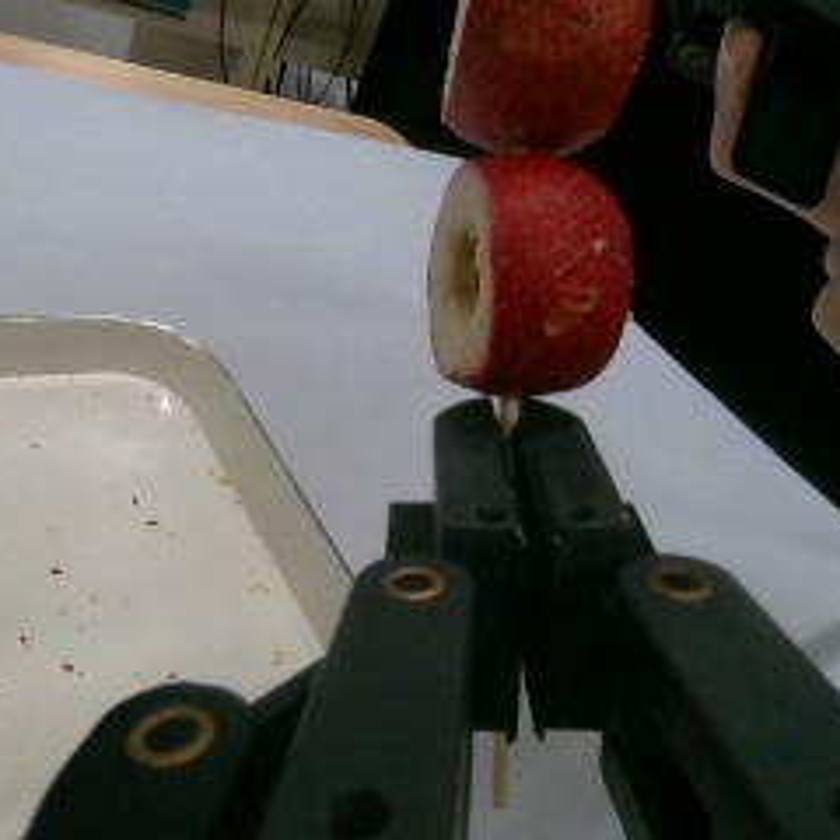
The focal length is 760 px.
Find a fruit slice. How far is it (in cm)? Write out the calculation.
Location: (530, 253)
Opposite edges: (530, 155), (530, 393)
Size in the image = 393 - 155 = 238 px
Actual size ≈ 2.8 cm
Distance = focal length * actual size / size in the image = 760 * 2.8 / 238 = 8.9 cm
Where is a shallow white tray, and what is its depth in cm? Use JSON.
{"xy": [5, 537], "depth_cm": 18.6}
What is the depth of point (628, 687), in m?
0.073
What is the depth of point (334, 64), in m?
1.518
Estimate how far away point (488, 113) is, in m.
0.092
